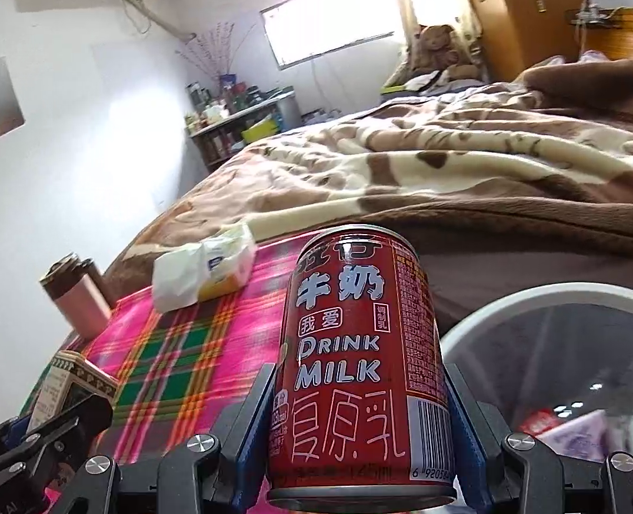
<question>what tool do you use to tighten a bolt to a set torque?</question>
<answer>a torque wrench</answer>
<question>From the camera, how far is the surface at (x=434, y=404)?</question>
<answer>0.08 metres</answer>
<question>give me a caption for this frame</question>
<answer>A gripper holds a red milk drink can in a bedroom, with a plaid cloth and a blanket-covered bed behind it.</answer>
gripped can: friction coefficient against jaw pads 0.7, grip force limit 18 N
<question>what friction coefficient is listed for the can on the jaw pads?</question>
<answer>The listed friction coefficient is 0.7.</answer>
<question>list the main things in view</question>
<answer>drink can, gripper, bed with blanket, plaid cloth, tissue pack, bin, teddy bear, cluttered shelf</answer>
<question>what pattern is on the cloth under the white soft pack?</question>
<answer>It's a bright plaid, mostly pink with green and other coloured stripes.</answer>
